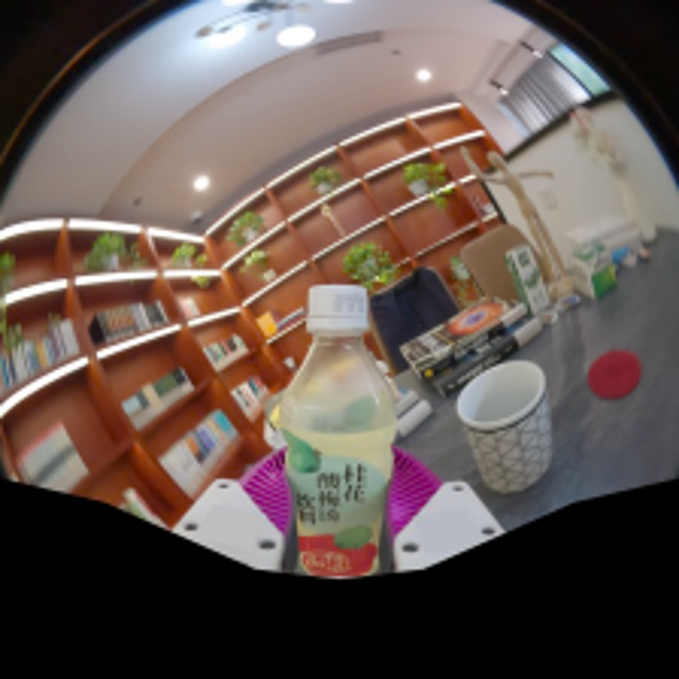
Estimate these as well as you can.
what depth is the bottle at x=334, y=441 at about 9.5 centimeters
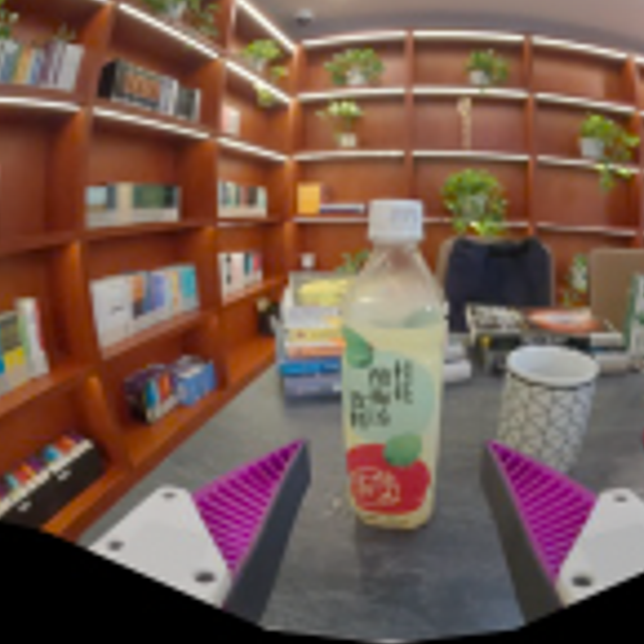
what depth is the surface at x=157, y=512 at about 8.8 centimeters
